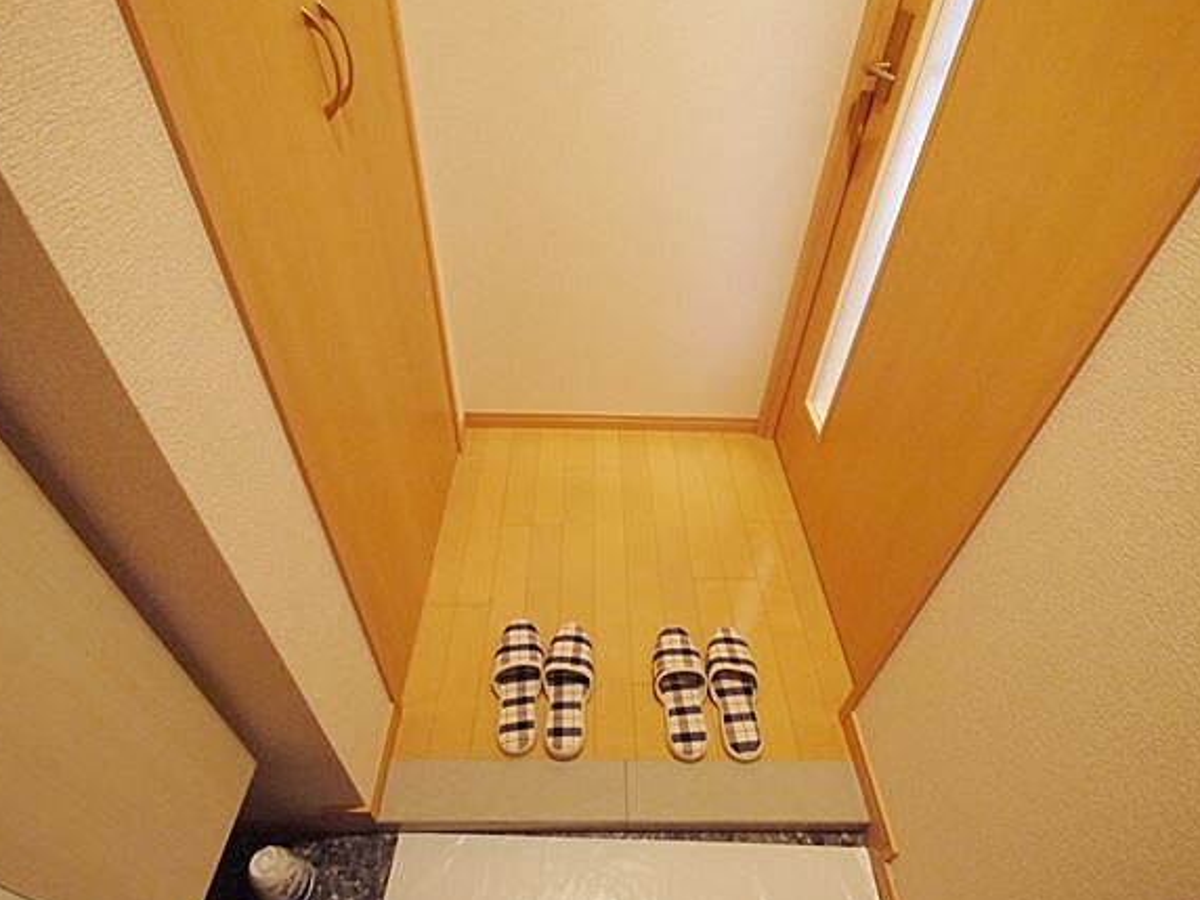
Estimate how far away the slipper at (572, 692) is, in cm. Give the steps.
Edges: (567, 624), (567, 760)
Real size parallel to the image plane ≈ 26.5 cm
Size in pixels = 760 − 624 = 136 px
Focal length ≈ 620 px
Distance from the camera = focal length × real size / size in pixels = 620 × 26.5 / 136 = 120.8 cm
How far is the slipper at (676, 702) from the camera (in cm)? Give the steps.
Edges: (673, 626), (687, 762)
Real size parallel to the image plane ≈ 26.6 cm
Size in pixels = √((687 − 673)² + (762 − 626)²) = 137 px
Distance from the camera = focal length × real size / size in pixels = 620 × 26.6 / 137 = 120.4 cm
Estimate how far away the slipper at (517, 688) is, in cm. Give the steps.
Edges: (523, 618), (510, 756)
Real size parallel to the image plane ≈ 27.0 cm
Size in pixels = √((523 − 510)² + (756 − 618)²) = 139 px
Distance from the camera = focal length × real size / size in pixels = 620 × 27.0 / 139 = 120.4 cm
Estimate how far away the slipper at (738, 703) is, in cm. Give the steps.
Edges: (728, 628), (740, 762)
Real size parallel to the image plane ≈ 26.3 cm
Size in pixels = √((740 − 728)² + (762 − 628)²) = 135 px
Distance from the camera = focal length × real size / size in pixels = 620 × 26.3 / 135 = 120.8 cm
